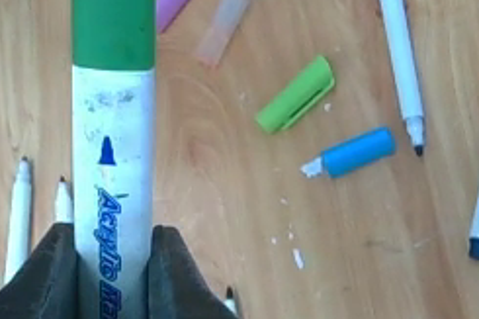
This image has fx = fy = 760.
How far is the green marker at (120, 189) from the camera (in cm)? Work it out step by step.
Real size ~ 1.2 cm
Opposite edges: (77, 189), (151, 189)
Size in pixels = 151 - 77 = 74 px
Distance = focal length * real size / size in pixels = 760 * 1.2 / 74 = 12.3 cm
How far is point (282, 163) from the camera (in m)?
0.346
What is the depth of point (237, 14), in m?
0.368
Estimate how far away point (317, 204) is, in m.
0.335
